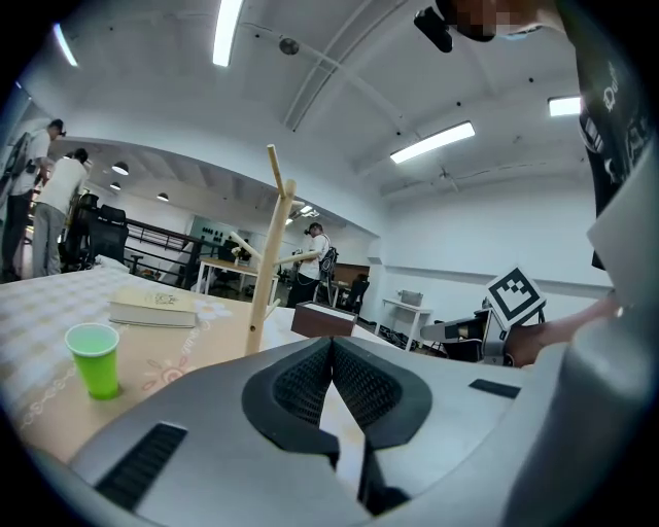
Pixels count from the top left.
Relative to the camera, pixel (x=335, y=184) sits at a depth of 3.23 metres.
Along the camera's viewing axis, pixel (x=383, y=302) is 3.32 metres out.
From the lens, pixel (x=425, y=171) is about 2.79 metres away.
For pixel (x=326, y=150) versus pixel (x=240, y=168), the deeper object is pixel (x=326, y=150).
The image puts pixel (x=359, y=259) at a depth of 4.81 metres.
